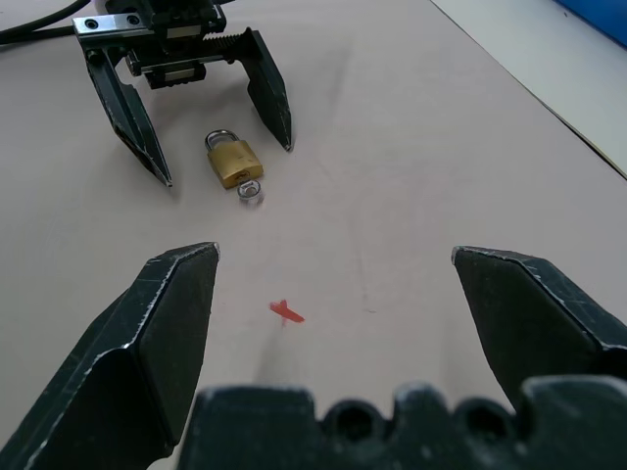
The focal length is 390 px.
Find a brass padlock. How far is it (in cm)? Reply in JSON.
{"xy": [233, 161], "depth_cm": 21.1}
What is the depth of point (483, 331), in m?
0.09
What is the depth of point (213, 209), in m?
0.20
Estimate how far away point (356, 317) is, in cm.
17.1
